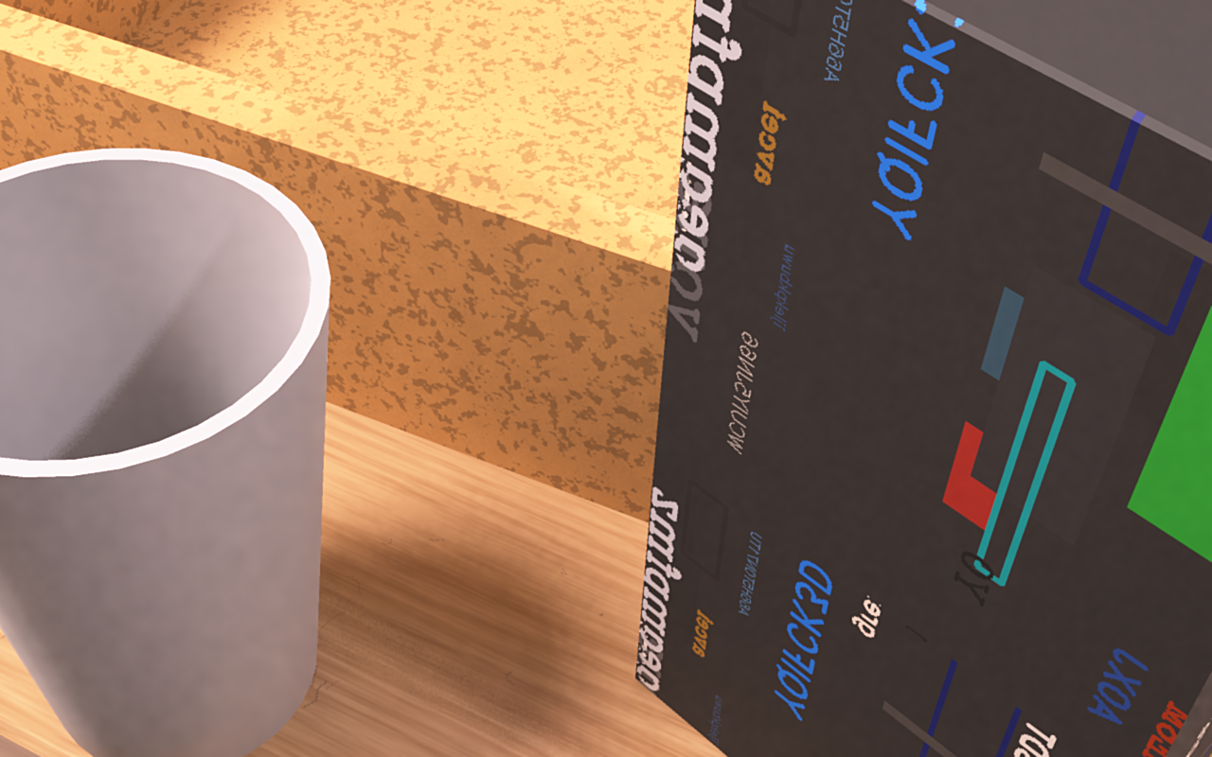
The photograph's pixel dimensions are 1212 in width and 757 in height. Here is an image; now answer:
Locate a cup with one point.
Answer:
(192, 522)

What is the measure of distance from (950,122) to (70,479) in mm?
131

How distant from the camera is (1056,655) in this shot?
229 millimetres

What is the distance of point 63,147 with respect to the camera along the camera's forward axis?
14.08 inches

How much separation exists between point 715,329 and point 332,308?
13.2cm

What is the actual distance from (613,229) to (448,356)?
0.06m

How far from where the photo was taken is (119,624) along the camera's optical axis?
0.865 feet

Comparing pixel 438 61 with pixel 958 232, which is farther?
pixel 438 61

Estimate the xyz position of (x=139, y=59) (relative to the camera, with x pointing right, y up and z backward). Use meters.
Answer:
(-0.099, 0.068, -0.344)

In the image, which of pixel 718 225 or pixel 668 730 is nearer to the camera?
pixel 718 225

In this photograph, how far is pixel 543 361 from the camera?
0.34 meters

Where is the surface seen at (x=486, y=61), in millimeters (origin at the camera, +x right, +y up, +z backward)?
(-35, 92, -471)

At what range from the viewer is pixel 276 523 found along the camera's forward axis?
267 mm

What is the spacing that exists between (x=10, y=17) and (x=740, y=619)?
207 mm

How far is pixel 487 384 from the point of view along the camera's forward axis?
350mm

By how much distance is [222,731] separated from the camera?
302mm

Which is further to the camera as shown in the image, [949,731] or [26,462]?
[949,731]

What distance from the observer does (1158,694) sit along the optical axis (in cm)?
21.7
